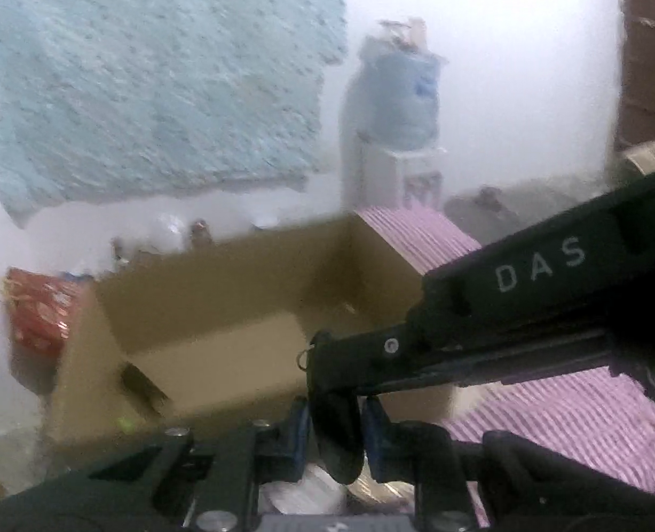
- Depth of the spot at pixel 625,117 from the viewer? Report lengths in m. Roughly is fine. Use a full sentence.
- The distance from the camera to the spot at pixel 625,117 is 2.2 meters.
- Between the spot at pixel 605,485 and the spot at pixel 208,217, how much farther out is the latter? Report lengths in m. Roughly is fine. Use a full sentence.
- The difference in camera distance, the spot at pixel 208,217 minus the spot at pixel 605,485, is 1.5 meters.
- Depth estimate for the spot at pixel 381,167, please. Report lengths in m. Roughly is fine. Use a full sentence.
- The camera sees the spot at pixel 381,167 at a depth of 1.6 meters.
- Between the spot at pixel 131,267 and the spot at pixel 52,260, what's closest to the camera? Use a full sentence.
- From the camera's viewpoint, the closer of the spot at pixel 131,267 and the spot at pixel 52,260 is the spot at pixel 131,267.
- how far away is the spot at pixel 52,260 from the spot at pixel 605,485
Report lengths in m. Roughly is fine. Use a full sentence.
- The 3D distance between the spot at pixel 605,485 and the spot at pixel 52,260 comes to 1.7 meters.
